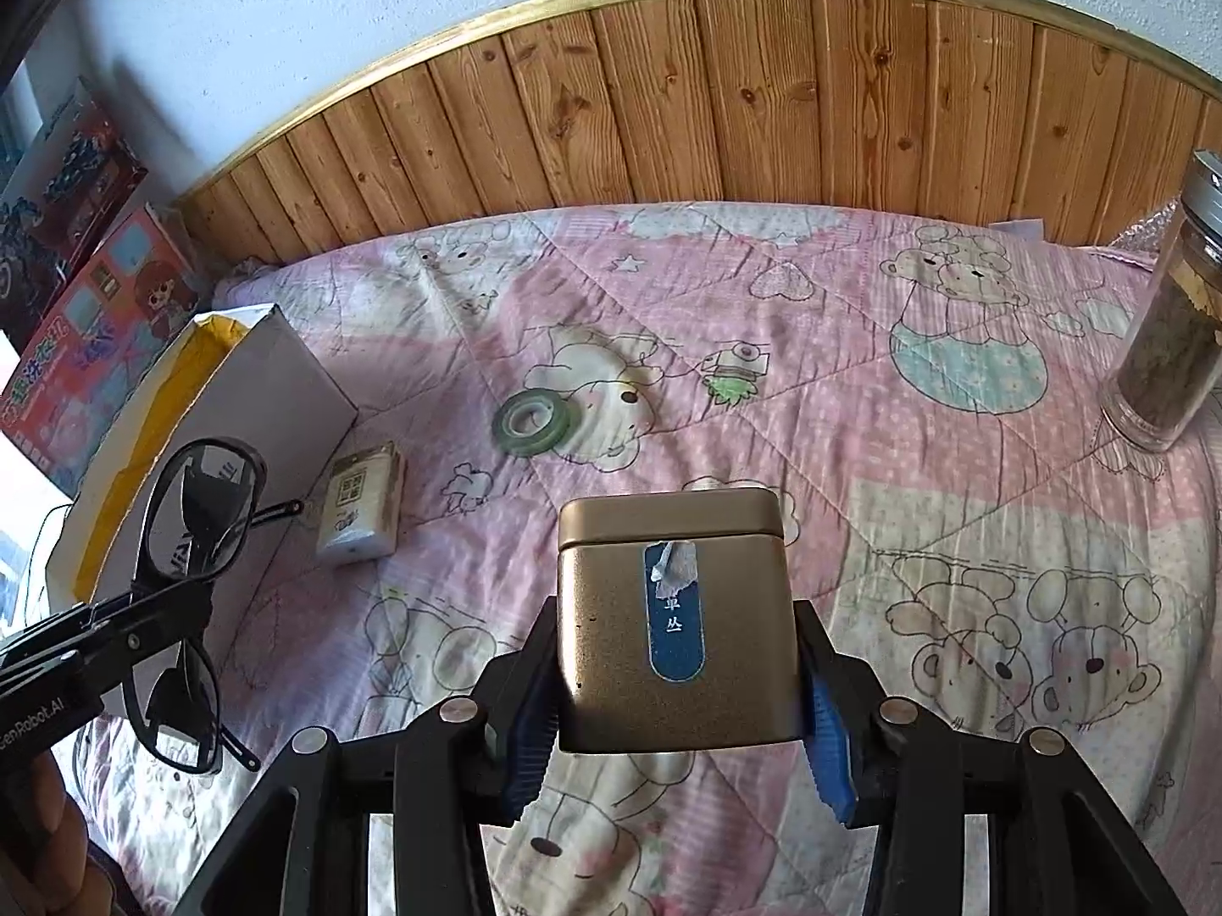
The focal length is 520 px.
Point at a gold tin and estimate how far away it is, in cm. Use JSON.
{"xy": [694, 668], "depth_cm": 8.9}
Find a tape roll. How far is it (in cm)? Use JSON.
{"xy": [534, 419], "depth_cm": 31.7}
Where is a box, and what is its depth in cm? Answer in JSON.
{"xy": [256, 389], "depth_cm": 26.0}
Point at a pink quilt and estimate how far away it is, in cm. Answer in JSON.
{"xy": [901, 374], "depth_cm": 29.4}
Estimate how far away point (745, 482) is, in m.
0.272
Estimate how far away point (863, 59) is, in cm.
29.6
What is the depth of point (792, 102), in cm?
34.7
